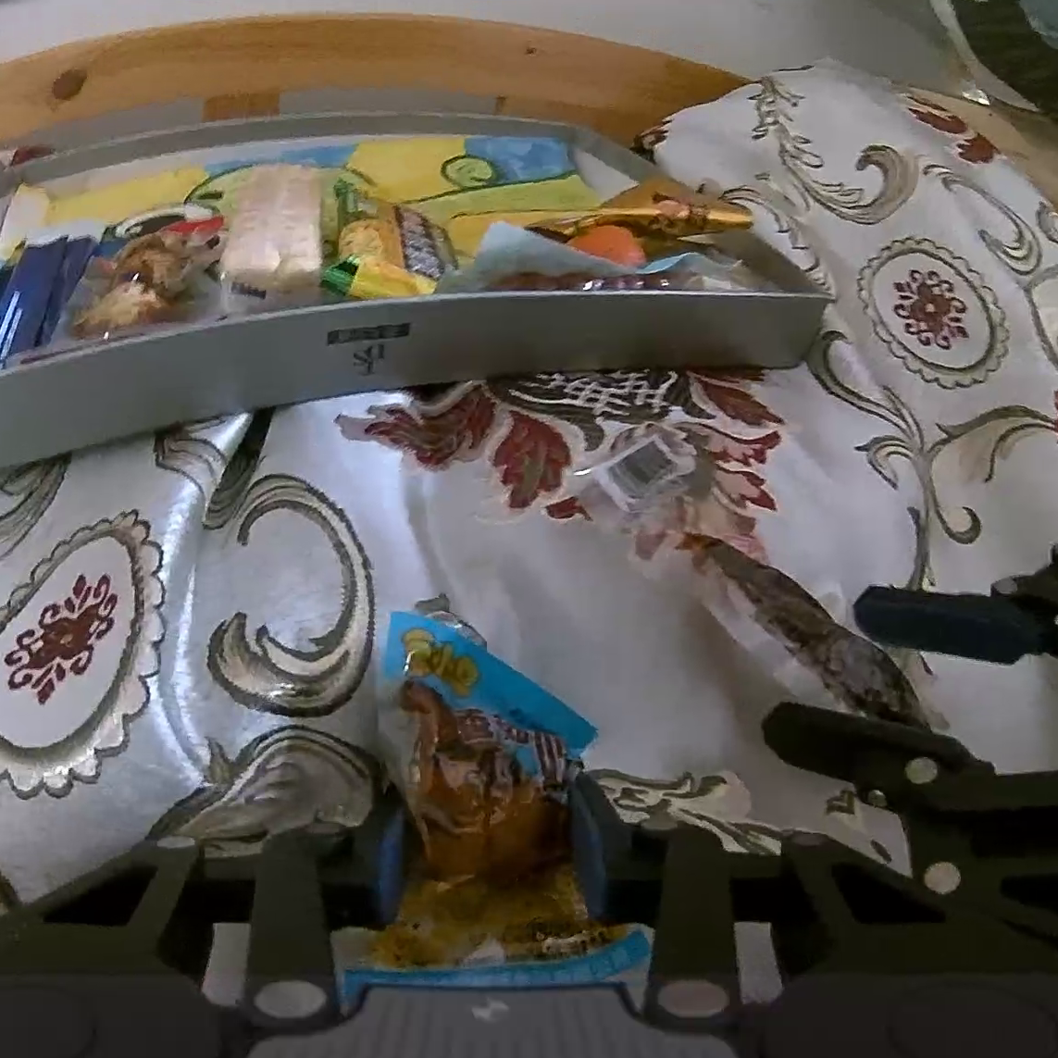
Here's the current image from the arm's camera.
If the robot shifts sideways to the camera's right, does it go toward or away from the floral cloth at (31, 673)? Answer: away from
From the point of view of a person staring straight into this camera, is the grey tray at (186, 372) toward their right or left? Answer: right
